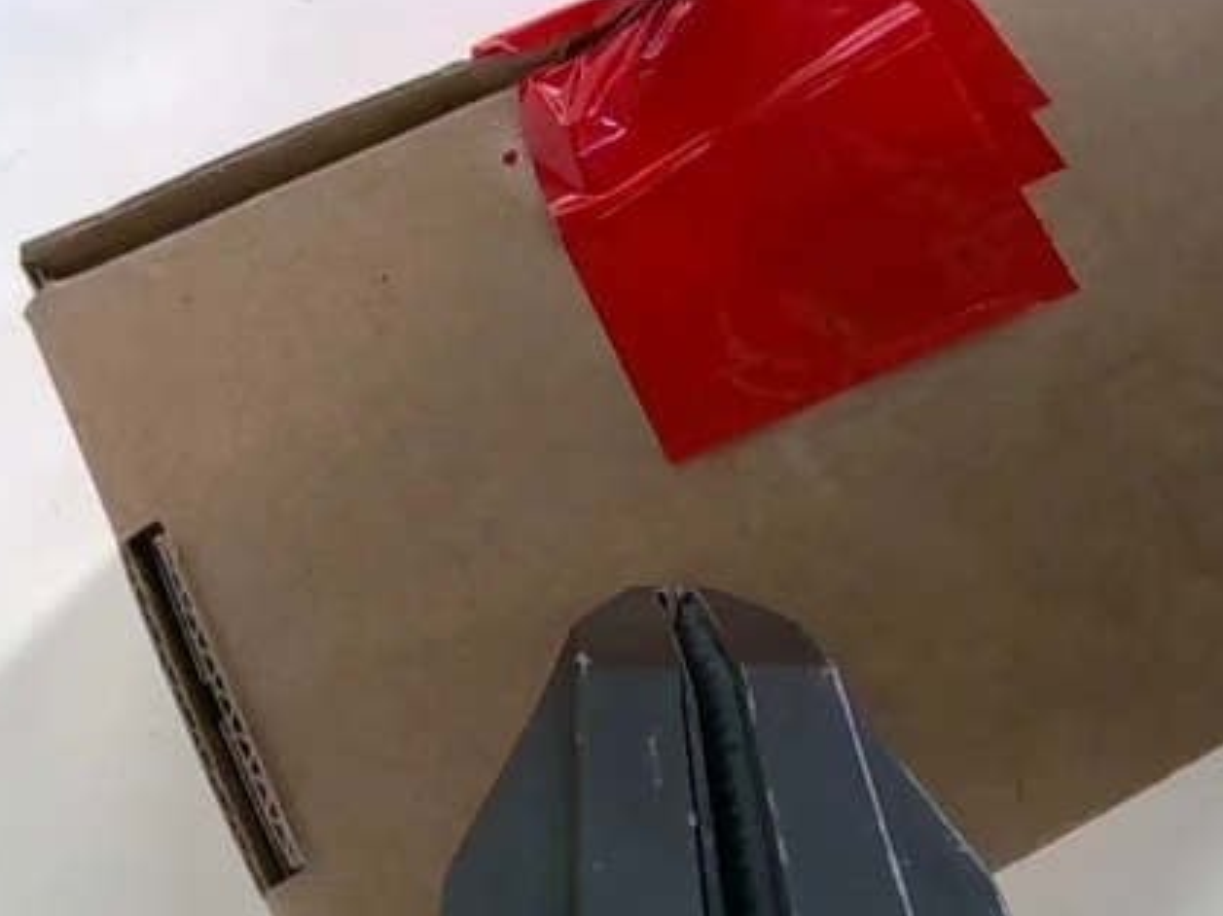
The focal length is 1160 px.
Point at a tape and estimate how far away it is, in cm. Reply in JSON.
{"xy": [801, 164], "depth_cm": 11.5}
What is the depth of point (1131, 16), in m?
0.118
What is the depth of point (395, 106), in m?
0.119
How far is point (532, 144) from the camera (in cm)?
11.7
